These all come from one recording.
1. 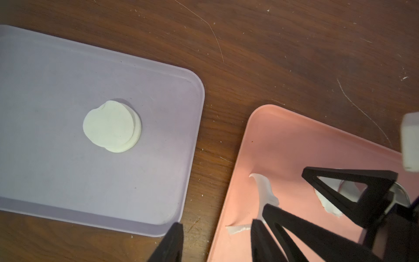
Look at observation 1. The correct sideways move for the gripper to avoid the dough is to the right.
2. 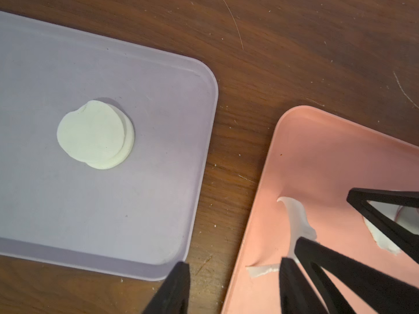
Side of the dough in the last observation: left.
